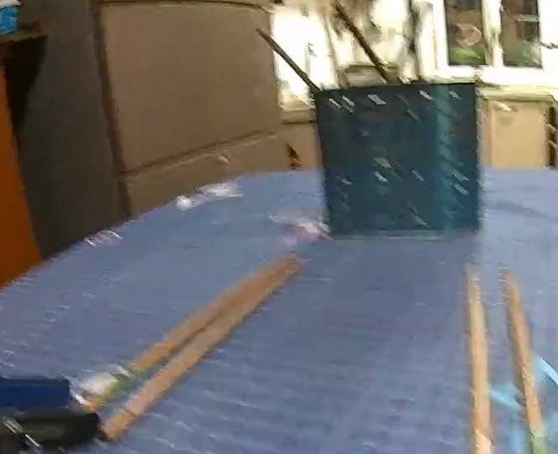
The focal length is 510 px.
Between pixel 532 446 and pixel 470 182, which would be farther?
pixel 470 182

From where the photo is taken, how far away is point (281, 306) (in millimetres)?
341

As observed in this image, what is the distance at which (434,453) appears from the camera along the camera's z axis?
0.18 meters

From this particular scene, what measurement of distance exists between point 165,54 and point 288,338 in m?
0.88

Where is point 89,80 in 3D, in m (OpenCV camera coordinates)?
(-0.380, -0.306, 0.956)

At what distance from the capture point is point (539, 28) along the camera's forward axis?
3025 millimetres

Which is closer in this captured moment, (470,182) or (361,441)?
(361,441)

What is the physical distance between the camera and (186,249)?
1.723ft

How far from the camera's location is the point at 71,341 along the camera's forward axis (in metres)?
0.35

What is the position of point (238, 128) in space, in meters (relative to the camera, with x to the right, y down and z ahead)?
(-0.100, -0.242, 1.238)

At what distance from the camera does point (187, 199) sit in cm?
80.9

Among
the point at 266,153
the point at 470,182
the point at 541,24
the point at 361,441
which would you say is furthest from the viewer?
the point at 541,24

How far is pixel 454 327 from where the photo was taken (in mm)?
274

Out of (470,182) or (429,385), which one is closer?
(429,385)

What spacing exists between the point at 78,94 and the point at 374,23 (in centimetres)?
280.5

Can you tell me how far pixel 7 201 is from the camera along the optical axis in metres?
0.99

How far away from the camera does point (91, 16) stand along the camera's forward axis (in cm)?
91.1

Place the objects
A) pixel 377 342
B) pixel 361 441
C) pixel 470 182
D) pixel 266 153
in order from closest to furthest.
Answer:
pixel 361 441 < pixel 377 342 < pixel 470 182 < pixel 266 153

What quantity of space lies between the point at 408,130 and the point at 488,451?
30.5 cm

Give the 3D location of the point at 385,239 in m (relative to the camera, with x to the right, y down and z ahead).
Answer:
(0.094, 0.011, 0.448)

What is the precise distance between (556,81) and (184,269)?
130.63 inches

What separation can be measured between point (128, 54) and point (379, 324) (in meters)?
0.84

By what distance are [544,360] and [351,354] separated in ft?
0.33
